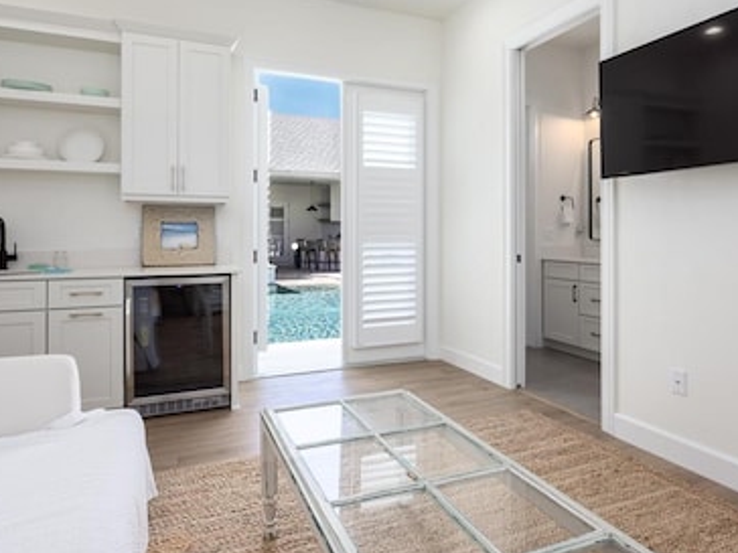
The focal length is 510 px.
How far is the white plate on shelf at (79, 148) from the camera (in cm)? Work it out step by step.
Opposite edges: (58, 147), (105, 147)
Actual size ≈ 30.5 cm
Size in pixels = 105 - 58 = 47 px
Depth = focal length · actual size / size in pixels = 510 · 30.5 / 47 = 331.0 cm
